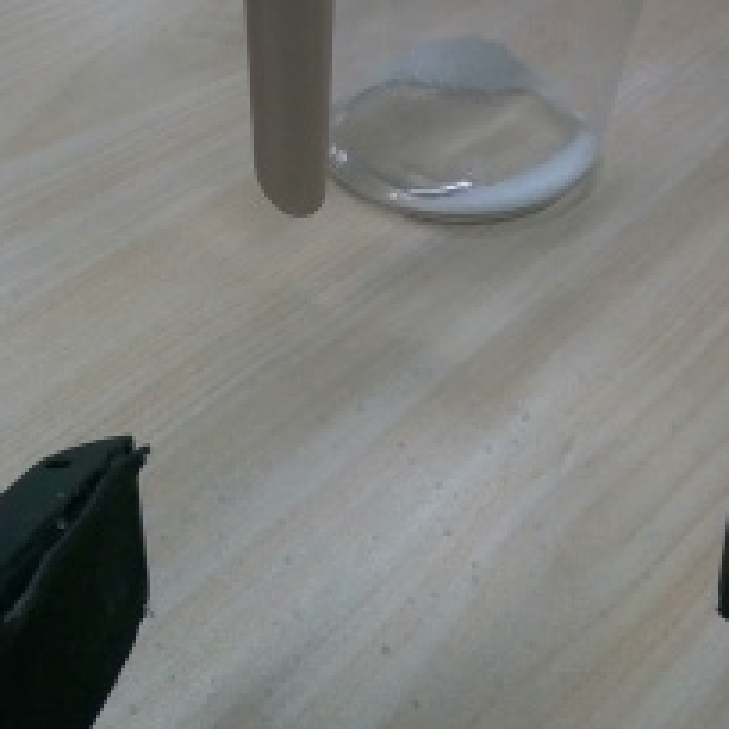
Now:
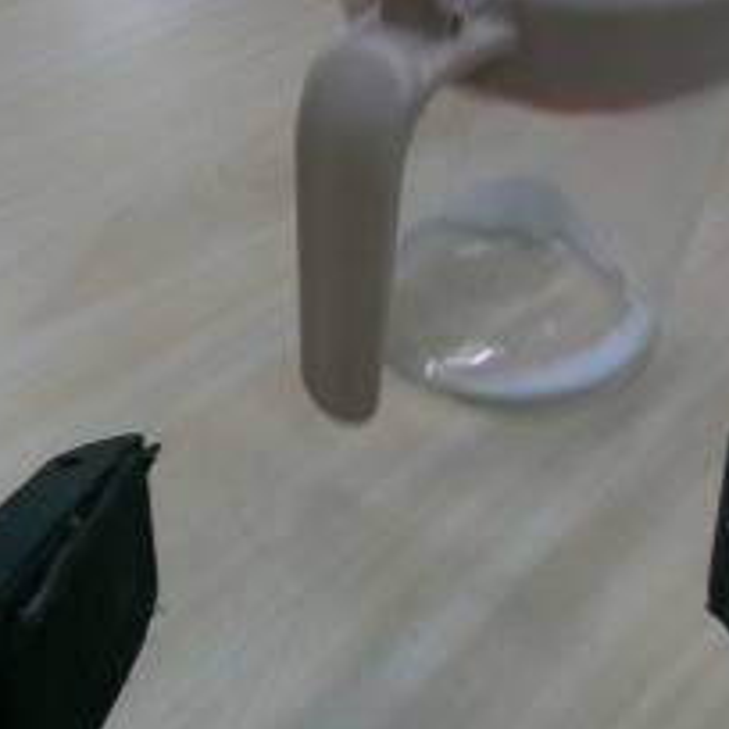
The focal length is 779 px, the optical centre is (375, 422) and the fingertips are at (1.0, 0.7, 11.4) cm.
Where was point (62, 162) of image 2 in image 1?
[31, 17]
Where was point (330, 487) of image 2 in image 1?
[286, 288]
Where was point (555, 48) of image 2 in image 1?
out of view
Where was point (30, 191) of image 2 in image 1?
[0, 42]
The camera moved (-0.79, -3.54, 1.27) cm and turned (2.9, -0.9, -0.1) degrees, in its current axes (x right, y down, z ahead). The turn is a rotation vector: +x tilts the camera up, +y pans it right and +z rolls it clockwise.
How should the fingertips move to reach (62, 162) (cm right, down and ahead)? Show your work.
Same point in image 1: (31, 17)
Lens distortion: small
Corrected for the turn = (31, 17) rotated by (-2.9, 0.9, 0.1) degrees = (54, 68)
Shift in y = 68 - 162 = -94 px
Pixels from centre = 68 - 422 = -354 px
Depth = (focal length * move down - pixels from centre * move ahead) / shift = (779 * (-3.54) - (-354) * 1.27) / (-94) = (-2757.66 - (-449.58)) / (-94) = -2308.08 / (-94) = 24.6 cm
Right of the camera = (x - centre x) * depth / focal length = (62 - 375) * 24.6 / 779 = -9.9 cm
Down from the camera = (y - centre y) * depth / focal length = (162 - 422) * 24.6 / 779 = -8.2 cm
Offset = (right, down, depth) - fingertips = (-9.9, -8.2, 24.6) - (1.0, 0.7, 11.4) = (-10.9, -8.9, 13.2) cm
Is that point where the fingertips would close? no
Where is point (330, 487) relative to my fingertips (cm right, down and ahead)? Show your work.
Same point in image 1: (286, 288)
Lens distortion: small
Corrected for the turn = (286, 288) rotated by (-2.9, 0.9, 0.1) degrees = (299, 328)
Shift in y = 328 - 487 = -159 px
Pixels from centre = 328 - 422 = -94 px
Depth = (focal length * move down - pixels from centre * move ahead) / shift = (779 * (-3.54) - (-94) * 1.27) / (-159) = (-2757.66 - (-119.38)) / (-159) = -2638.28 / (-159) = 16.6 cm
Right of the camera = (x - centre x) * depth / focal length = (330 - 375) * 16.6 / 779 = -1.0 cm
Down from the camera = (y - centre y) * depth / focal length = (487 - 422) * 16.6 / 779 = 1.4 cm
Offset = (right, down, depth) - fingertips = (-1.0, 1.4, 16.6) - (1.0, 0.7, 11.4) = (-2.0, 0.7, 5.2) cm
Is that point where the fingertips would close? no
